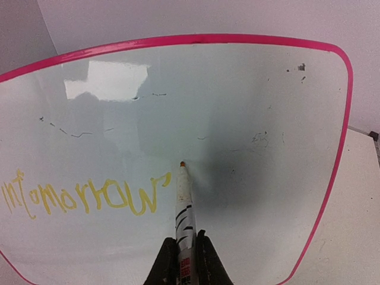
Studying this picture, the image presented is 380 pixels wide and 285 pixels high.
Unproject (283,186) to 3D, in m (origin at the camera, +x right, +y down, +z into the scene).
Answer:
(0.083, 0.036, 0.158)

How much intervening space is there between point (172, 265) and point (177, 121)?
88mm

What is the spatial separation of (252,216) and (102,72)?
164 mm

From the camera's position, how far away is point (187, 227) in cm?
9.1

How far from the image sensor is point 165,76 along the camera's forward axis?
120 millimetres

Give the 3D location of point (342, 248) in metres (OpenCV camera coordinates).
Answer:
(0.279, 0.186, 0.256)

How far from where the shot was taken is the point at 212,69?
4.71 inches

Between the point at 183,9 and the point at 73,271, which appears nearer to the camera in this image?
the point at 73,271

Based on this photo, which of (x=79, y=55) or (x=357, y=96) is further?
(x=357, y=96)

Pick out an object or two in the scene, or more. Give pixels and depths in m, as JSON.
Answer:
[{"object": "shiny white pink-rimmed whiteboard", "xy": [249, 101], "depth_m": 0.129}, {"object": "thin white marker pen", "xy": [182, 199], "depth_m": 0.109}]

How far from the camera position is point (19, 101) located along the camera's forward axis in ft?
0.387

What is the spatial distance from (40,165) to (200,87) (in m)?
0.140

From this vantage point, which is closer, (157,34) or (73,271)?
(73,271)

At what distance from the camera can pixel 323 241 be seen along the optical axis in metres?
0.272

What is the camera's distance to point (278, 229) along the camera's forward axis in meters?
0.178

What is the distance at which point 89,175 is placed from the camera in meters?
0.145

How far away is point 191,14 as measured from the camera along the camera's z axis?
1.315 ft

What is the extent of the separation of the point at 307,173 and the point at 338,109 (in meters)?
0.060
